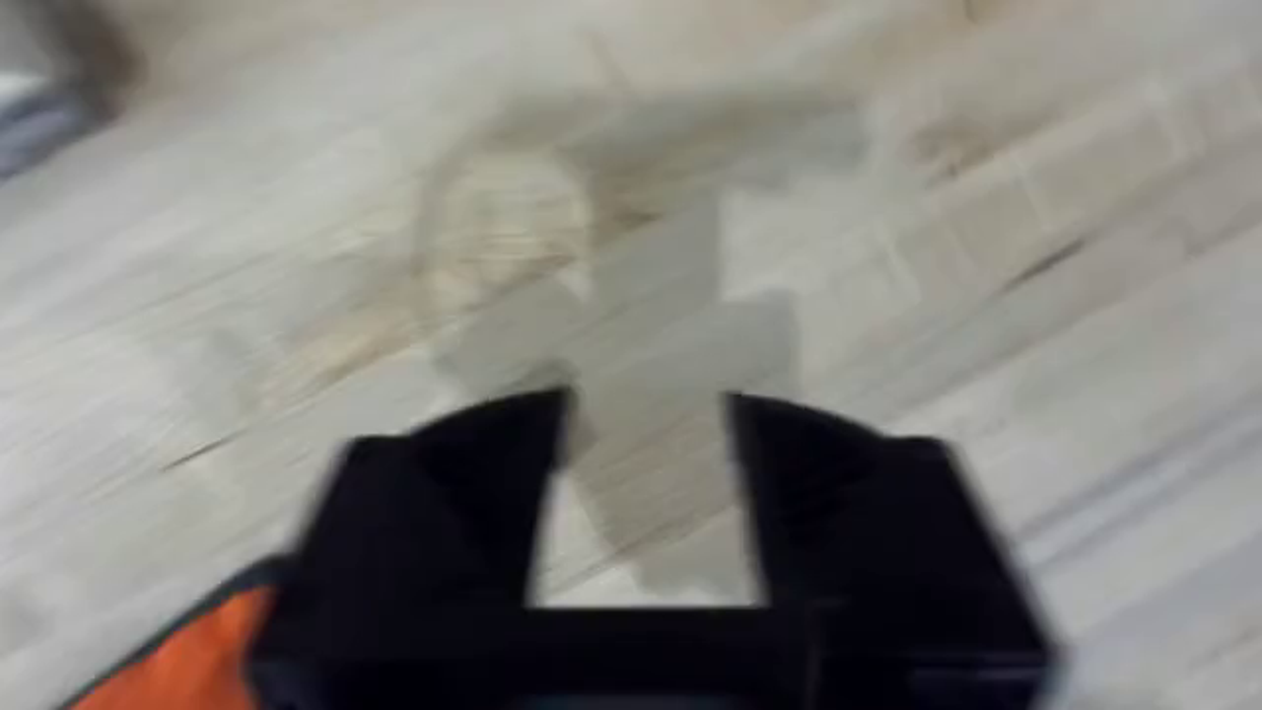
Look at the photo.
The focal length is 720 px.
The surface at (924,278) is zero millimetres above the floor.
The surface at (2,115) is forty-three millimetres above the floor.
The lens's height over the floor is three hundred thirty-one millimetres.
